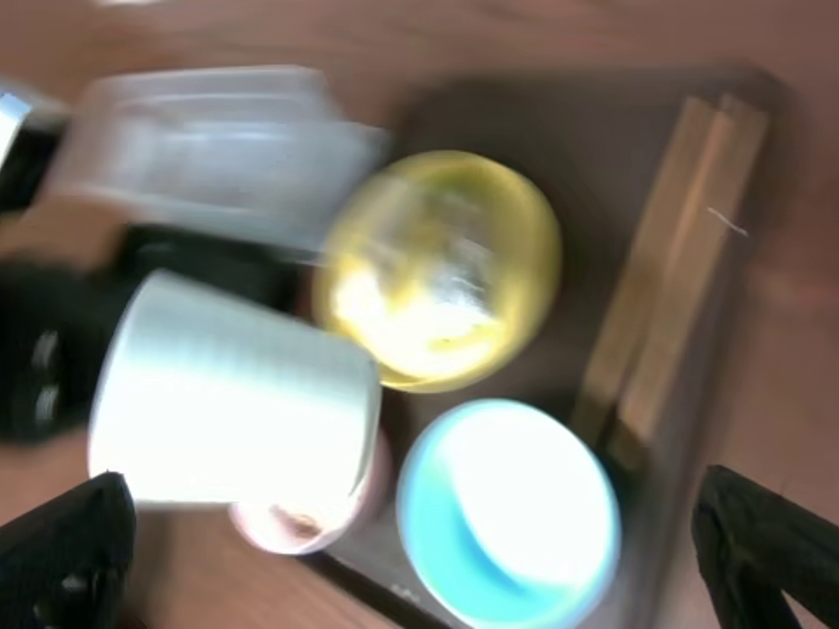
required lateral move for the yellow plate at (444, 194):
right
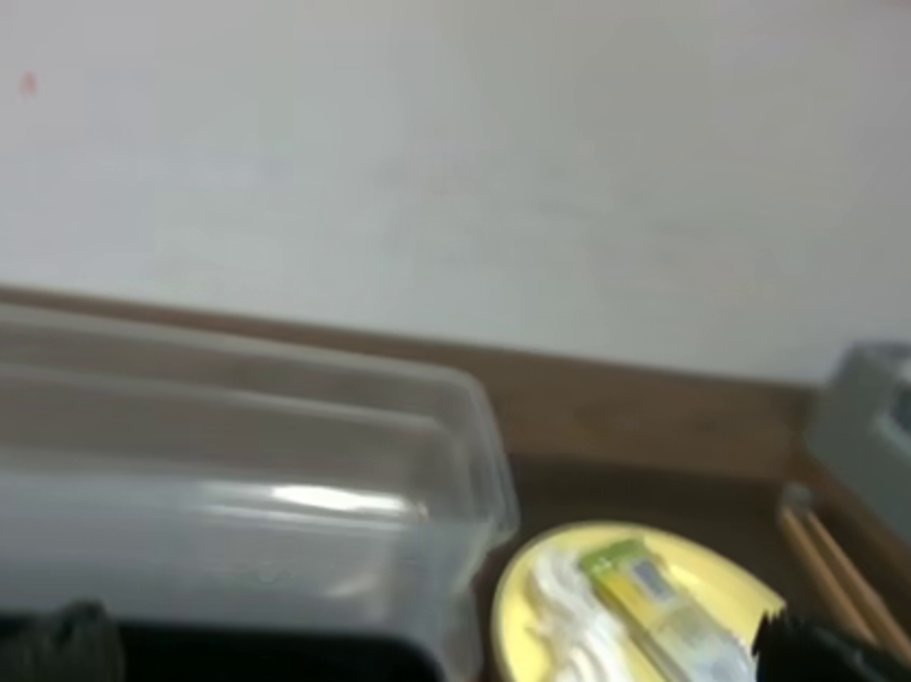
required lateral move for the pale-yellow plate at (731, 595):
right
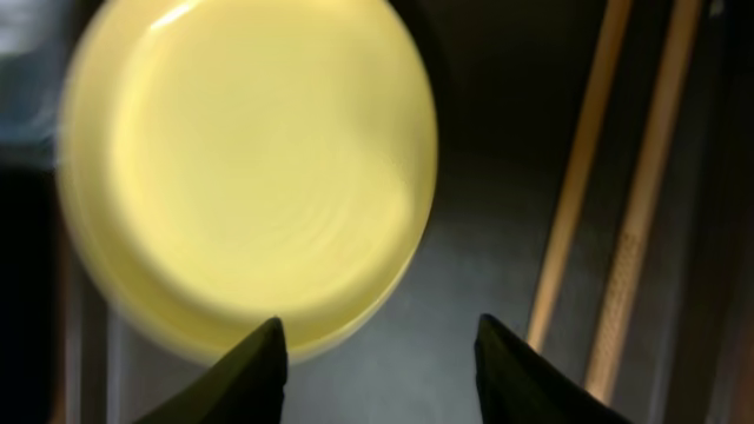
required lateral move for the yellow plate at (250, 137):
left
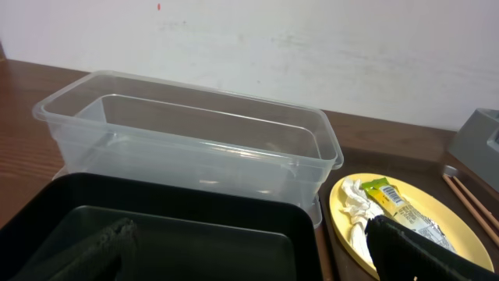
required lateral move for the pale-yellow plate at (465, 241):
right
